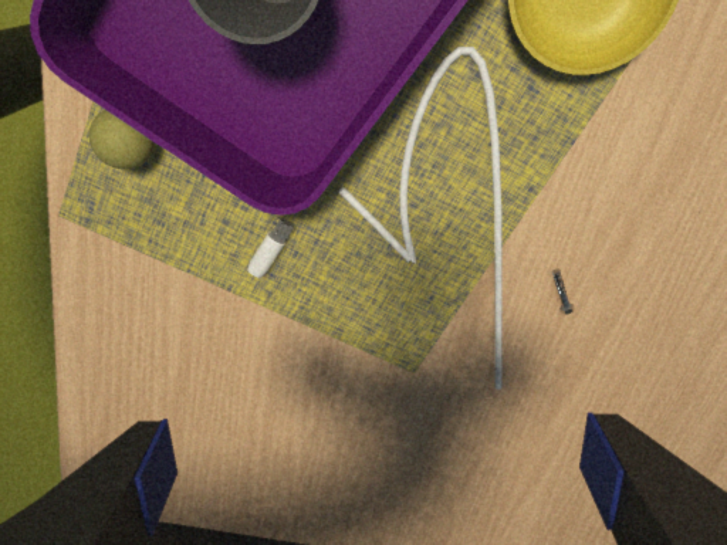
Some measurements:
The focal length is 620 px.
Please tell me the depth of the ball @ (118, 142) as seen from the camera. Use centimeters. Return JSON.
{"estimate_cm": 38.0}
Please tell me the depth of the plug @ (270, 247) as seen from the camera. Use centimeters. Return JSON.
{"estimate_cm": 43.8}
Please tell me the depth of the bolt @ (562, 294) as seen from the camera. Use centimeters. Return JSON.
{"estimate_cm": 45.8}
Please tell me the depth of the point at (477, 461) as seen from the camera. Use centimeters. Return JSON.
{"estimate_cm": 54.8}
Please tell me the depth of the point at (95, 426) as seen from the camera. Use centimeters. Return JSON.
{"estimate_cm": 54.1}
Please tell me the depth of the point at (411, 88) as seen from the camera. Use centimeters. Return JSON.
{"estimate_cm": 39.8}
